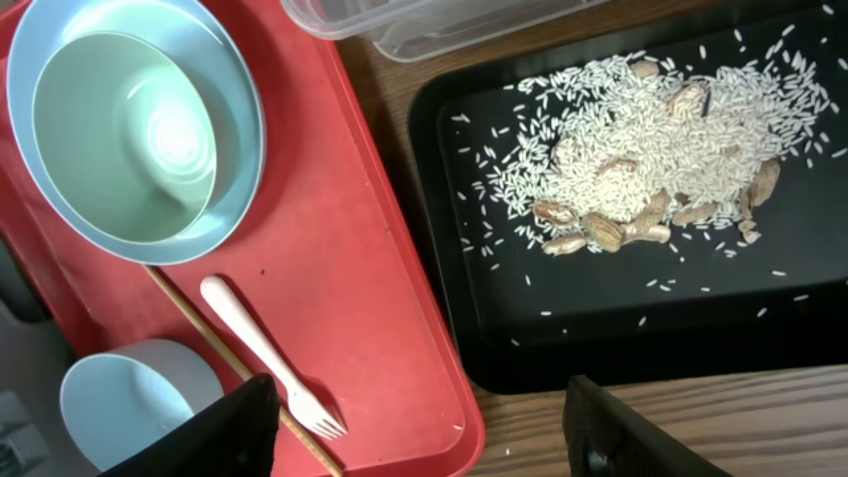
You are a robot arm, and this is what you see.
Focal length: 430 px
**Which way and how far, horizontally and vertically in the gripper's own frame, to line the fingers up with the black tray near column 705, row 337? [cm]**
17.4 cm right; 9.3 cm down.

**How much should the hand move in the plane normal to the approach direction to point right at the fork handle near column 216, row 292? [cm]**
14.9 cm left; 9.4 cm down.

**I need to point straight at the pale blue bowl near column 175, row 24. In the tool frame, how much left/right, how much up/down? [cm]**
14.9 cm left; 8.1 cm up.

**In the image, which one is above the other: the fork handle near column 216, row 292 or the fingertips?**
The fork handle near column 216, row 292.

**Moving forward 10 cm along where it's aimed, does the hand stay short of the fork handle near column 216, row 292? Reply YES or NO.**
YES.

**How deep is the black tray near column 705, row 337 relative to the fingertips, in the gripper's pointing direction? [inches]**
5.6 in.

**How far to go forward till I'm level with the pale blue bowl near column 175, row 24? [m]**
0.214 m.

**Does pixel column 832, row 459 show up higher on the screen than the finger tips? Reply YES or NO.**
NO.

